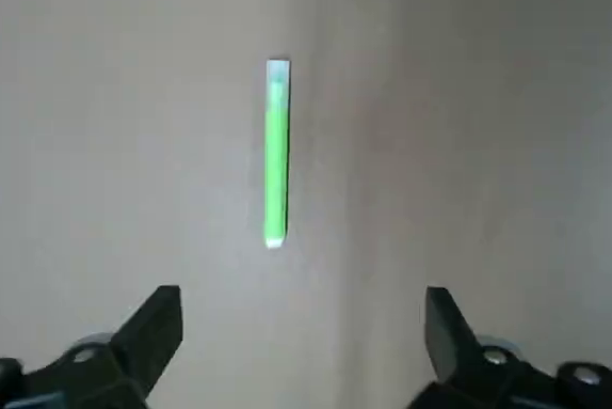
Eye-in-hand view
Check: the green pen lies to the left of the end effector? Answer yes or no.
yes

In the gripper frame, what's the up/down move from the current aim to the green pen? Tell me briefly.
36 mm up.

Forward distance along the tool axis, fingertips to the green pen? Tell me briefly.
143 mm.

